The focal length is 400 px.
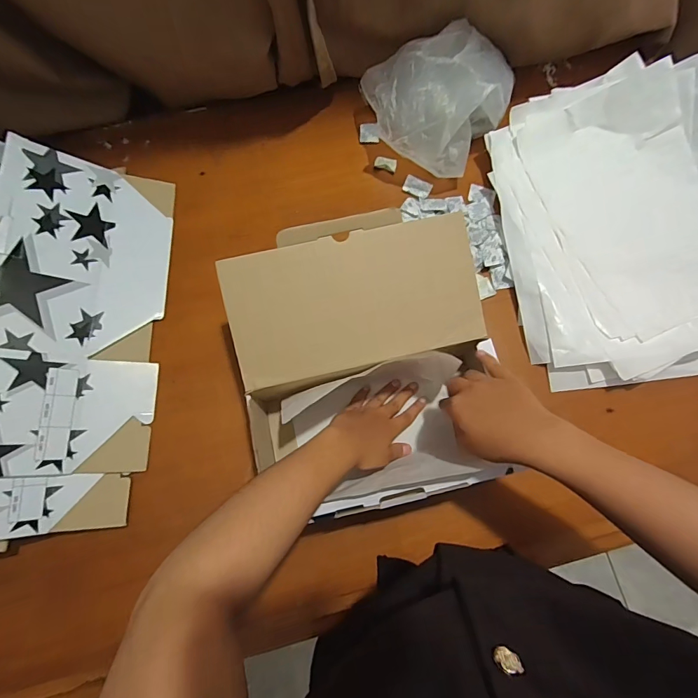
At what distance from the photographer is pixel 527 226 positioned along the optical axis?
1.850 feet

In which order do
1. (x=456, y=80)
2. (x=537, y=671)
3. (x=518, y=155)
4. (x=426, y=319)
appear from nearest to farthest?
1. (x=537, y=671)
2. (x=426, y=319)
3. (x=456, y=80)
4. (x=518, y=155)

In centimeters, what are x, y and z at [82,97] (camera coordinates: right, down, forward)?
(-39.2, -37.1, 58.8)

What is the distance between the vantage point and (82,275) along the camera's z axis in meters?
0.528

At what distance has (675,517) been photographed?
0.297 m

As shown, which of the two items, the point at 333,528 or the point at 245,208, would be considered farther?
the point at 245,208

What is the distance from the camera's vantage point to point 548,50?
2.040ft

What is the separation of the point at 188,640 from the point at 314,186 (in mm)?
579

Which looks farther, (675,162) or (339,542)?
(675,162)

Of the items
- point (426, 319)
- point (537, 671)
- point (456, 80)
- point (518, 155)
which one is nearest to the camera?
point (537, 671)

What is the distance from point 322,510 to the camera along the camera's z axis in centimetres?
40.6

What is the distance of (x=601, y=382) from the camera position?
1.739 feet

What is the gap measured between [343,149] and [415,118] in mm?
138

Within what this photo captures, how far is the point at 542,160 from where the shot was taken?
1.895 ft

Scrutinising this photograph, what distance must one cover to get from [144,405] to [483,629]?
18.56 inches

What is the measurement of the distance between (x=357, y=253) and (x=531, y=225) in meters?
0.284

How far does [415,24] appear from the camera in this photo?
0.539 m

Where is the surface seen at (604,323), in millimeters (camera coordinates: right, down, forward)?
(339, -34, 530)

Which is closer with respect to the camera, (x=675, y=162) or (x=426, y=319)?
(x=426, y=319)

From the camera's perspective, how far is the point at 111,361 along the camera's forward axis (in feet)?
1.733

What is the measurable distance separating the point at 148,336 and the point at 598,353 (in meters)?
0.598

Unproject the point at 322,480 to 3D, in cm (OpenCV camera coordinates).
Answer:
(-2.5, 12.3, 37.5)

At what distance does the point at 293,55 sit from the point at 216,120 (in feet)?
0.588
